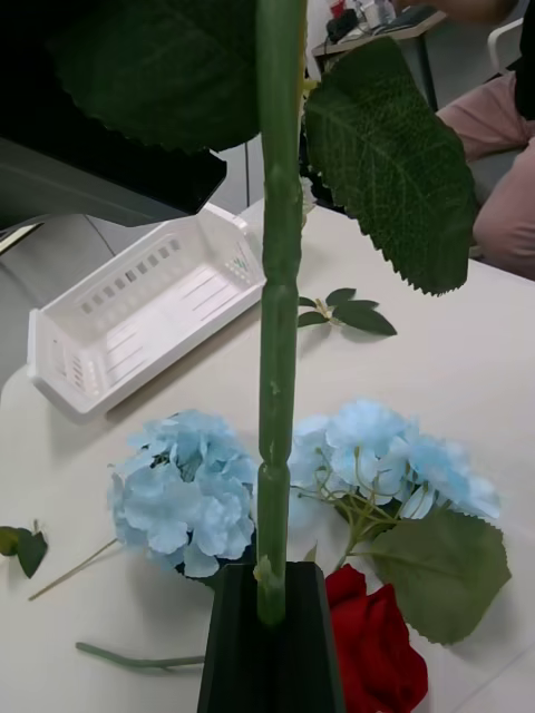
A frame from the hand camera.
Estimate depth: pixel x=453, y=388. (in mm) Return JSON.
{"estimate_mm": 416}
Which is the far one, pixel x=21, y=661 or pixel x=207, y=325? Return JSON.
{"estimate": "pixel x=207, y=325"}
Find the depth of pixel x=414, y=433. (in mm) Return JSON.
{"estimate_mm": 316}
